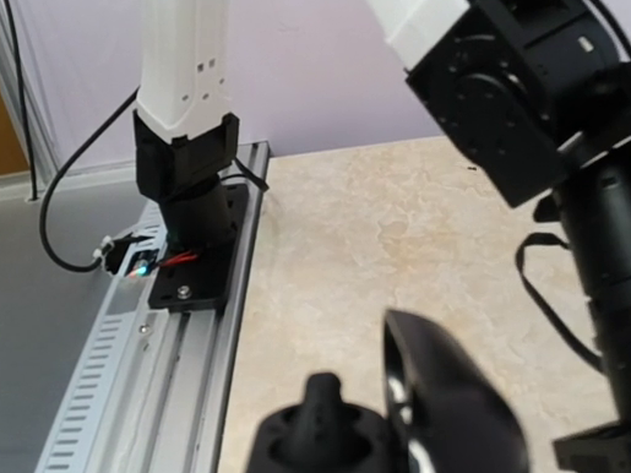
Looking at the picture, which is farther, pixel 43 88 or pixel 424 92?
pixel 43 88

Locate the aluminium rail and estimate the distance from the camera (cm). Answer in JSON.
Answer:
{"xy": [154, 355], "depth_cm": 47.8}

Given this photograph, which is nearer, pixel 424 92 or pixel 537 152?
pixel 537 152

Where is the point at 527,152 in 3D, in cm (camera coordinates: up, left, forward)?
(3.3, -8.3, 23.7)

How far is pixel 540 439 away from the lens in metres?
0.362

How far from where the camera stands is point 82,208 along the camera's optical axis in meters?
0.712

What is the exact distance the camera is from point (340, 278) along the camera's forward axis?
1.736 ft

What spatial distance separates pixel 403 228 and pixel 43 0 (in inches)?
19.51

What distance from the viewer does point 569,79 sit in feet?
0.760

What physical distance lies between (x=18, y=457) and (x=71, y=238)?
0.299 meters

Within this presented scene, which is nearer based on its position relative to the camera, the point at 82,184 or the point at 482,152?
the point at 482,152

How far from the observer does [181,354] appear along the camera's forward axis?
47.7 centimetres

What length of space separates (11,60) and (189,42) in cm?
40.3

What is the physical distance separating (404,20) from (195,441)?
0.297 m

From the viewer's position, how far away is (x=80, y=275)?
59.1 cm

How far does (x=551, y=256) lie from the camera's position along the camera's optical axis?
0.504m

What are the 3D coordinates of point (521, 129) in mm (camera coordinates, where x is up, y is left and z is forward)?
(42, -80, 235)

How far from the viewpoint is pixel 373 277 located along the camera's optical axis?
52.2 cm
